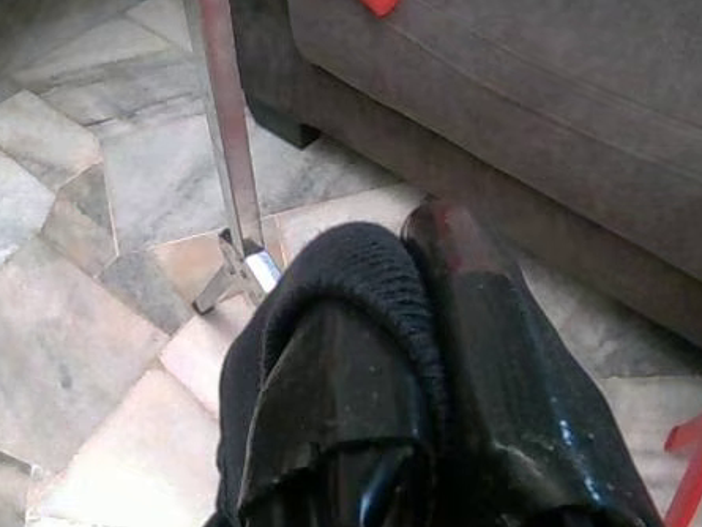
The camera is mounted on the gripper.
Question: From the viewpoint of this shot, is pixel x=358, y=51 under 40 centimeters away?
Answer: No.

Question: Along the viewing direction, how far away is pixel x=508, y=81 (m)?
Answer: Approximately 0.662 meters.

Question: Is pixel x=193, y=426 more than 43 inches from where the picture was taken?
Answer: No.

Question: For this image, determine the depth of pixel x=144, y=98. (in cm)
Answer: About 119.1 centimeters from the camera.

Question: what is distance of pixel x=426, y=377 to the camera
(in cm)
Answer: About 6.2 centimeters from the camera.

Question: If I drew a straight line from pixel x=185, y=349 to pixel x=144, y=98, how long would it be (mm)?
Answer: I'd say 563 millimeters.

